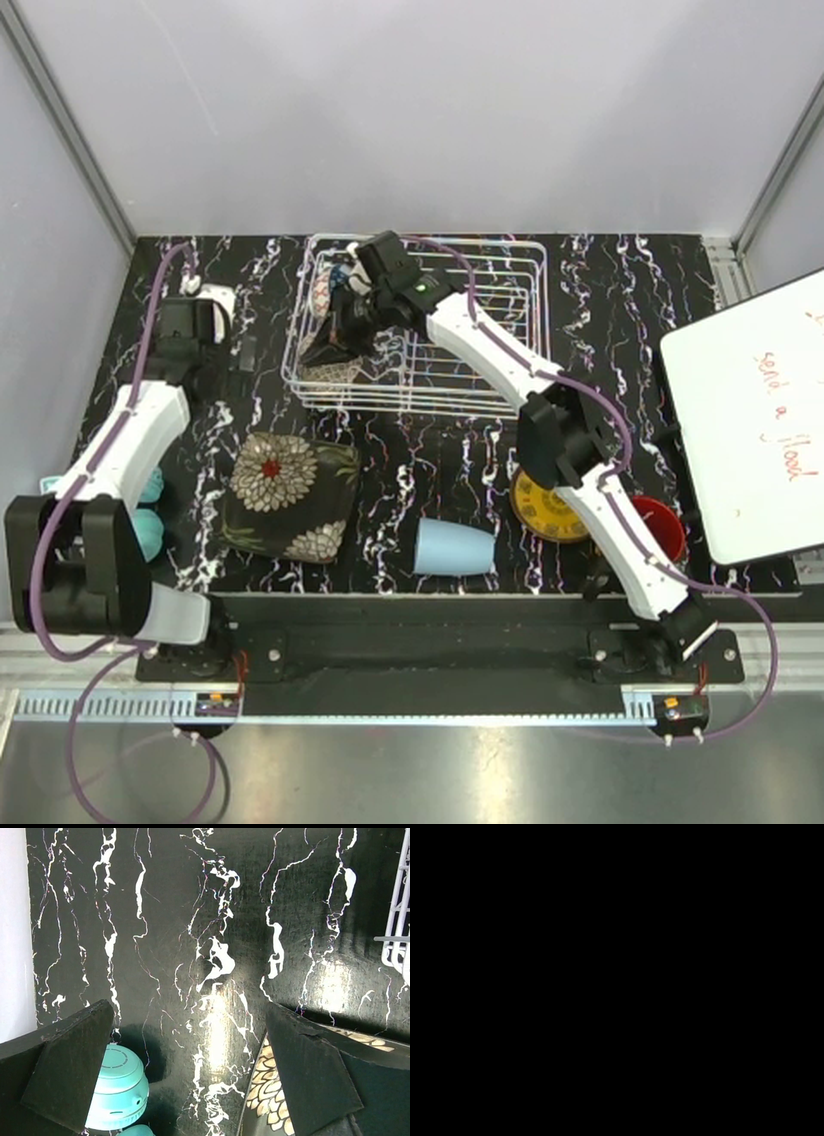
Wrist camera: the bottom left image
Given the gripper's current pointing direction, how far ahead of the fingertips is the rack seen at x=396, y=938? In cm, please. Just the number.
8.8
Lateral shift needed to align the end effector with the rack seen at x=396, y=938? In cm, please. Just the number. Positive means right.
17.5
